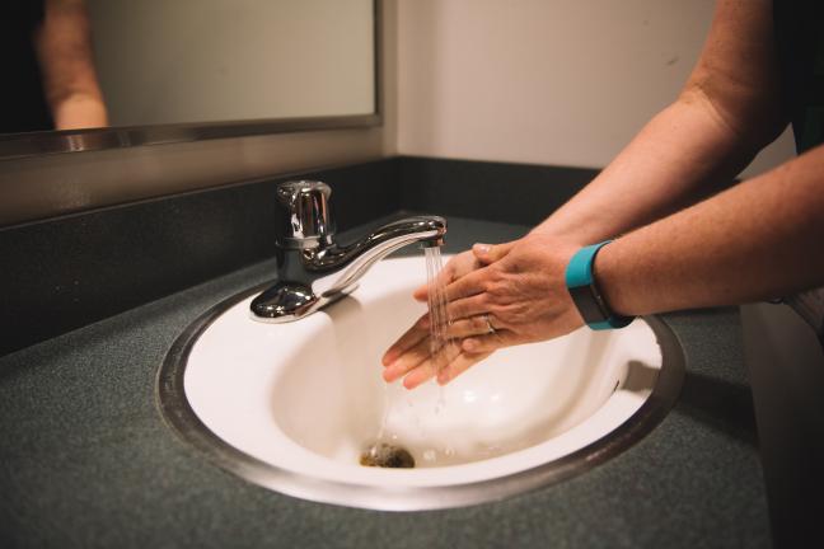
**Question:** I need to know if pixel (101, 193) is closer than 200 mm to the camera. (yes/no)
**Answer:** no

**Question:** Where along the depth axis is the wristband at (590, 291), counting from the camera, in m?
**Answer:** roughly 0.463 m

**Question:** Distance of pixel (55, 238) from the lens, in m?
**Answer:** roughly 0.504 m

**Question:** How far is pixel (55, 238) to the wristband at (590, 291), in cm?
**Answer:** roughly 42.9 cm

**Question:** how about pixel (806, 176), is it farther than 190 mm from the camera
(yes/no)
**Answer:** yes

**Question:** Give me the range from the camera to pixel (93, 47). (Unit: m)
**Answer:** roughly 0.542 m

